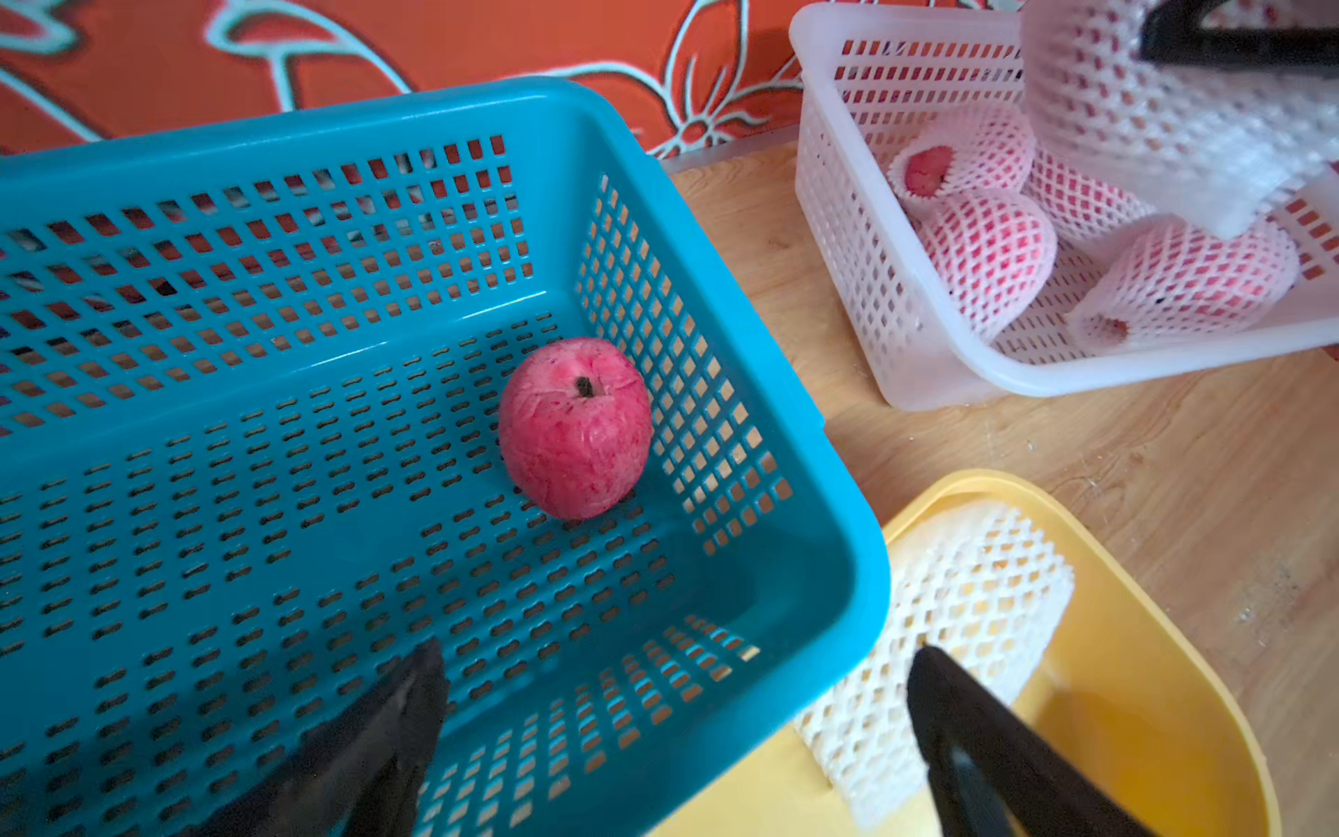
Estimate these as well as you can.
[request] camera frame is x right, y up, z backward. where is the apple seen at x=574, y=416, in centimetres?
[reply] [-4.1, -0.4, -18.6]
